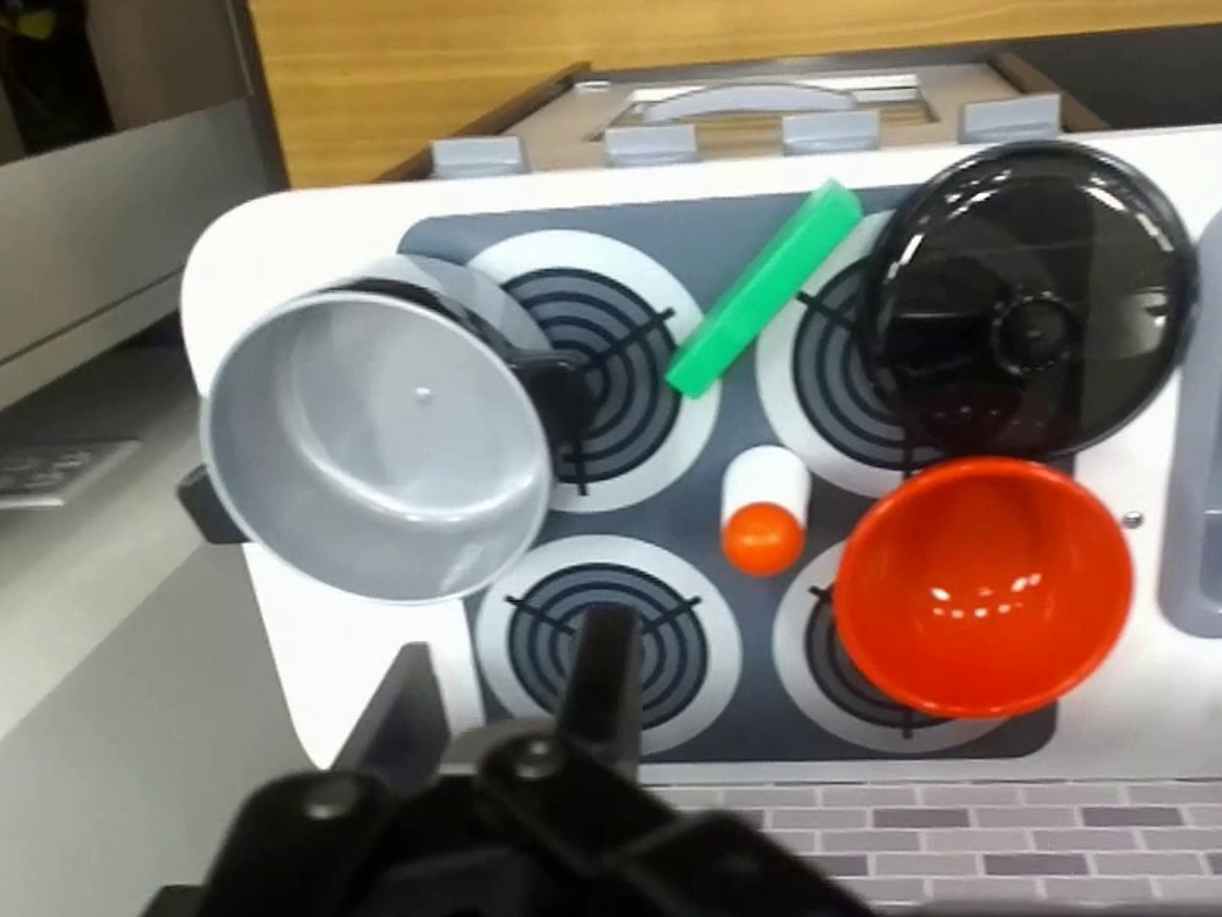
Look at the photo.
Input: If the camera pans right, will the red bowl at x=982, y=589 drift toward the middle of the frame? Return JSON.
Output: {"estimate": "yes"}
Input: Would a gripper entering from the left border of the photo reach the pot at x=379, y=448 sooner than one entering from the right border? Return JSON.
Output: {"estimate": "yes"}
